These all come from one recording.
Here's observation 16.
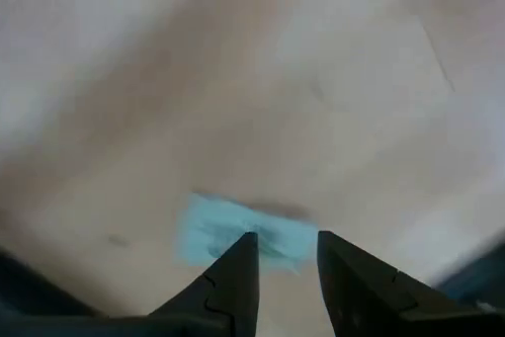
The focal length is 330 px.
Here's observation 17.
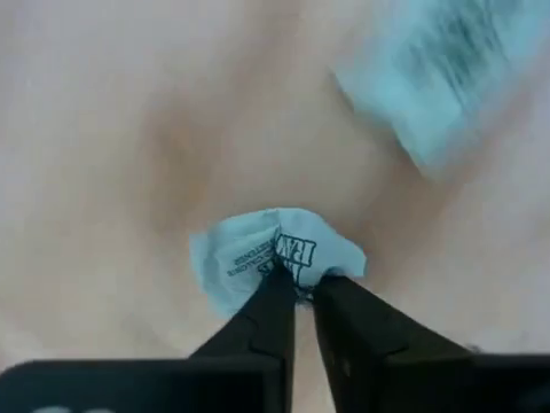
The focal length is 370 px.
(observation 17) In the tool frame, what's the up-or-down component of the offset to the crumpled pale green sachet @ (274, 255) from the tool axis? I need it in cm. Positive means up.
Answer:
0.7
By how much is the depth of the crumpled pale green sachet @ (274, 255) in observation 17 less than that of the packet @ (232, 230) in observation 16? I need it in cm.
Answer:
4.9
